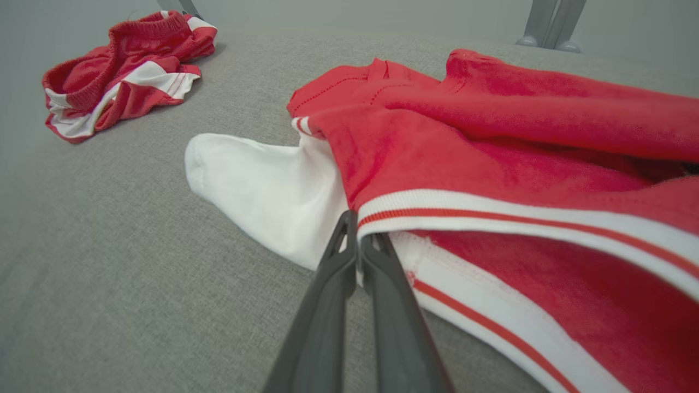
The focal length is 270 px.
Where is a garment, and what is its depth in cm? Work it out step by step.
Position in the image: (129, 77)
Edges: (112, 27), (145, 113)
Span in the image = √((145 − 112)² + (113 − 27)²) = 92 px
Real span ≈ 9.3 cm
Distance = focal length × real span ÷ span in the image = 270 × 9.3 ÷ 92 = 27.3 cm
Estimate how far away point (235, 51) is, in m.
0.323
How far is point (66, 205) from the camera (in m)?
0.222
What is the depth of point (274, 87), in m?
0.252
